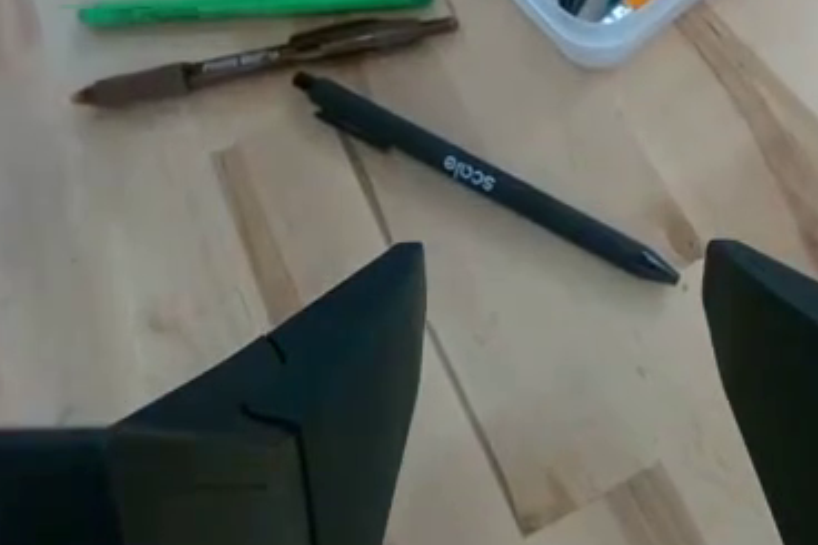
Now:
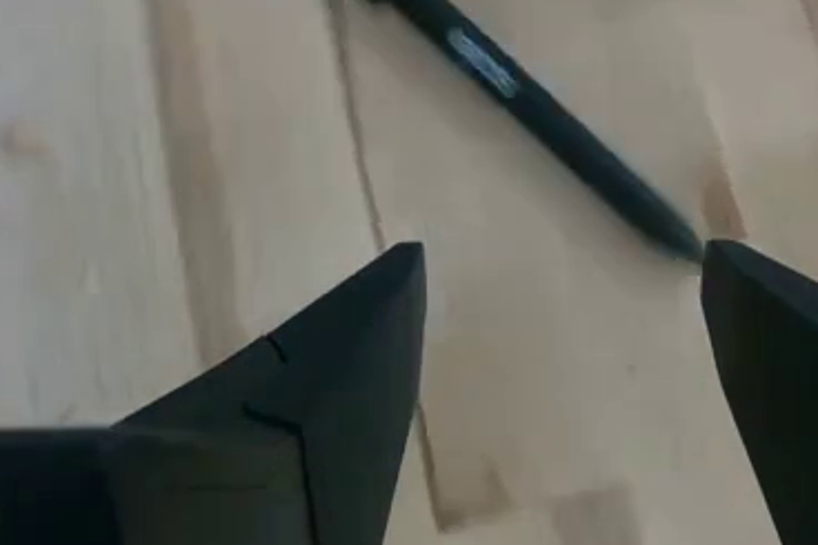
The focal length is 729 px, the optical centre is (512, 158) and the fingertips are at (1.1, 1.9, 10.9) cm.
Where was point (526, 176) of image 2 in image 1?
[522, 247]
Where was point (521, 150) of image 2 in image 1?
[513, 228]
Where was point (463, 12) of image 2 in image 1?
[448, 140]
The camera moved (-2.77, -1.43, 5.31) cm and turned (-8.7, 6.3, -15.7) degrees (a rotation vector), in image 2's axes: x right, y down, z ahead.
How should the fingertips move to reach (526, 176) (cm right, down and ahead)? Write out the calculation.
Same point in image 1: (522, 247)
Lens distortion: small
Without the rotation = (522, 247) rotated by (8.7, -6.3, 15.7) degrees = (433, 126)
Shift in x = 433 - 526 = -93 px
Pixels from centre = 433 - 512 = -79 px
Depth = (focal length × move right - pixels from centre × move ahead) / shift = (729 × (-2.77) - (-79) × 5.31) / (-93) = (-2019.33 - (-419.49)) / (-93) = -1599.84 / (-93) = 17.2 cm
Right of the camera = (x - centre x) × depth / focal length = (526 - 512) × 17.2 / 729 = 0.3 cm
Down from the camera = (y - centre y) × depth / focal length = (176 - 158) × 17.2 / 729 = 0.4 cm
Offset = (right, down, depth) - fingertips = (0.3, 0.4, 17.2) - (1.1, 1.9, 10.9) = (-0.8, -1.5, 6.3) cm
If I closed now, would that point be between the fingertips? no
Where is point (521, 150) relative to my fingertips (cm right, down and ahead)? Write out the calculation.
Same point in image 1: (513, 228)
Lens distortion: small
Without the rotation = (513, 228) rotated by (8.7, -6.3, 15.7) degrees = (430, 105)
Shift in x = 430 - 521 = -91 px
Pixels from centre = 430 - 512 = -82 px
Depth = (focal length × move right - pixels from centre × move ahead) / shift = (729 × (-2.77) - (-82) × 5.31) / (-91) = (-2019.33 - (-435.42)) / (-91) = -1583.91 / (-91) = 17.4 cm
Right of the camera = (x - centre x) × depth / focal length = (521 - 512) × 17.4 / 729 = 0.2 cm
Down from the camera = (y - centre y) × depth / focal length = (150 - 158) × 17.4 / 729 = -0.2 cm
Offset = (right, down, depth) - fingertips = (0.2, -0.2, 17.4) - (1.1, 1.9, 10.9) = (-0.9, -2.1, 6.5) cm
If I closed now, would that point be between the fingertips? no
